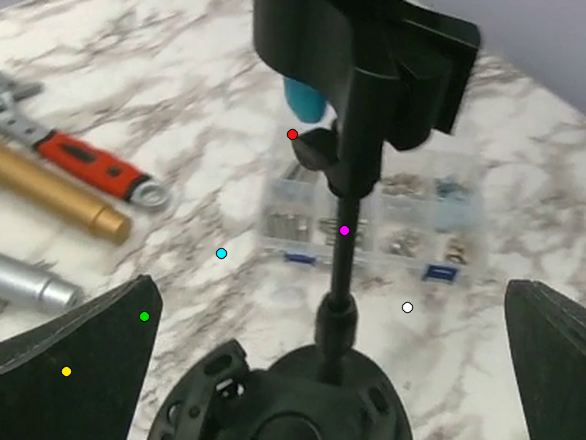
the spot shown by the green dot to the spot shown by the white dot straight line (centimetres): 39.3
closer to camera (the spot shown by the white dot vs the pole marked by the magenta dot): pole marked by the magenta dot
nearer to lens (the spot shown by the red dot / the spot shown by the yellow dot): spot shown by the yellow dot
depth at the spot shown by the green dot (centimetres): 14.4
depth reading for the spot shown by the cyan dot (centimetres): 53.0
